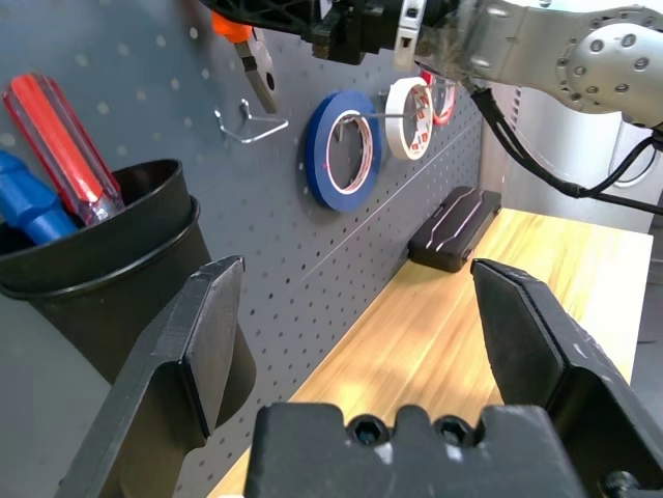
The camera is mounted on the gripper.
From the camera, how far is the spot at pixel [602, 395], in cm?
Its depth is about 7.3 cm.
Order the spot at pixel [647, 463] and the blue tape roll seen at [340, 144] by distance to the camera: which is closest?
The closer one is the spot at pixel [647, 463].
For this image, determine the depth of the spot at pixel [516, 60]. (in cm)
Somewhere near 21.2 cm.
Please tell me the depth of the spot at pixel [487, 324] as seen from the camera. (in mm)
Somewhere near 111 mm.
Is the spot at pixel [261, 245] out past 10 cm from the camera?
Yes.
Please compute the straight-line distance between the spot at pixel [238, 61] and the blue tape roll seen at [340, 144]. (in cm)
About 14.3 cm.
